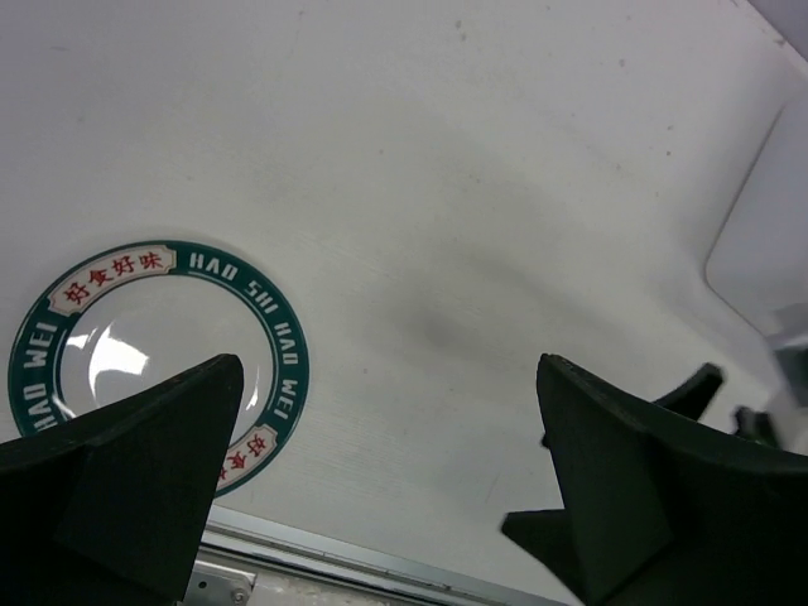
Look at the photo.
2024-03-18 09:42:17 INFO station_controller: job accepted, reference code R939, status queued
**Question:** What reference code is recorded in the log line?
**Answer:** The reference code recorded in the log line is R939.

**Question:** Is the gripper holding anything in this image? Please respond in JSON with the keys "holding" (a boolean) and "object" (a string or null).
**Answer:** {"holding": false, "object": null}

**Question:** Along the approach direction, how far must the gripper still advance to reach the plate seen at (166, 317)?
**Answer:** 5.7 inches

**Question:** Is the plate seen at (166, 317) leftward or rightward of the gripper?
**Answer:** Left

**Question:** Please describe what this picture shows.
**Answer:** The picture shows a white surface seen from above, with a round plate bearing a green rim and red Chinese characters at the left, a white object at the right edge, and dark gripper fingers in the foreground.

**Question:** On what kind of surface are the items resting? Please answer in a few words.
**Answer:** A white, slightly marked tabletop.

